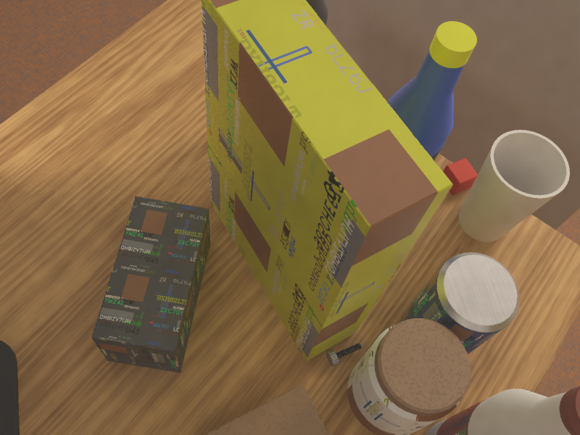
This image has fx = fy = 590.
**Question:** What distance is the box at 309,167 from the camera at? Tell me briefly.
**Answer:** Looks like 338 mm.

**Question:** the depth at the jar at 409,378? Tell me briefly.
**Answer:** It's about 428 mm away.

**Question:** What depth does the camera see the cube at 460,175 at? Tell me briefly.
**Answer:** Maybe 623 mm.

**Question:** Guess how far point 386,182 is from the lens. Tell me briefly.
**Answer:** It's about 315 mm away.

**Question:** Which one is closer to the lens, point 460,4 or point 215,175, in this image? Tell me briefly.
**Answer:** The closer one is point 215,175.

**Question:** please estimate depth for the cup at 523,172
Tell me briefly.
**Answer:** 584 mm from the camera.

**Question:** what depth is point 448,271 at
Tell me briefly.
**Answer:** Approximately 462 mm.

